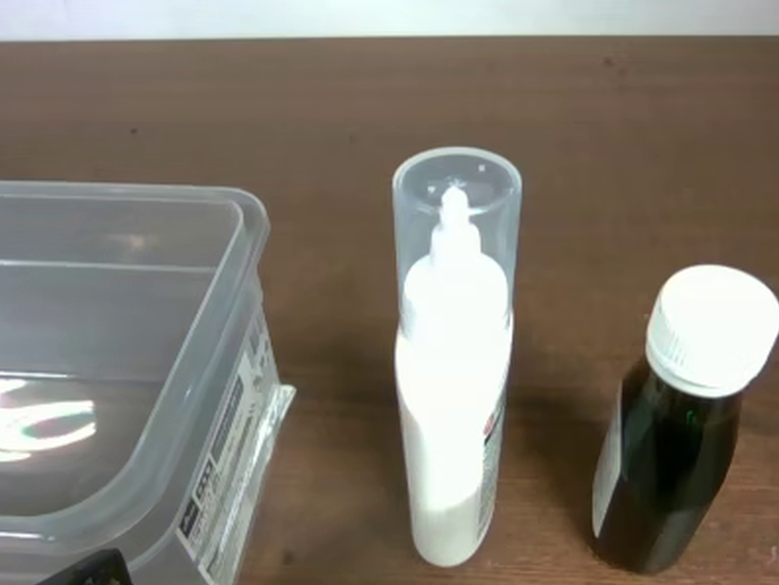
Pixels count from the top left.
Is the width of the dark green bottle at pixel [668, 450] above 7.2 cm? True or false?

False

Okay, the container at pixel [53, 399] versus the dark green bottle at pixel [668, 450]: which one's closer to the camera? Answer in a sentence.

Of the container at pixel [53, 399] and the dark green bottle at pixel [668, 450], the lower depth value goes to the dark green bottle.

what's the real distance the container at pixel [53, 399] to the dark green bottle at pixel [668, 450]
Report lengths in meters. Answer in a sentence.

The actual distance between the container at pixel [53, 399] and the dark green bottle at pixel [668, 450] is close to 0.26 m.

